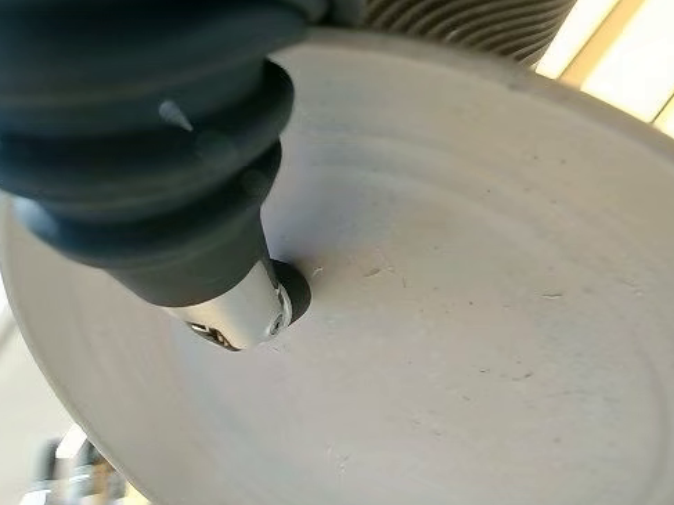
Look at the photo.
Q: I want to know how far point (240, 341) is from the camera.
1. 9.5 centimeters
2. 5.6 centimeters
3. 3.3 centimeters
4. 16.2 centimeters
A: 1
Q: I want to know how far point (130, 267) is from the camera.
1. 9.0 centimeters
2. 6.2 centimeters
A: 2
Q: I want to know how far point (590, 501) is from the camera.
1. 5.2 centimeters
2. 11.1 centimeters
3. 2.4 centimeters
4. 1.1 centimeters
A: 2
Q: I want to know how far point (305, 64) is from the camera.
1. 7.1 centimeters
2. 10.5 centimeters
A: 1
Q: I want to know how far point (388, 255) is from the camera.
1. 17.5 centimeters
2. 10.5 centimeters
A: 2
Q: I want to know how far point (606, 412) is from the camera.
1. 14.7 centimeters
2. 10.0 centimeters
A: 2
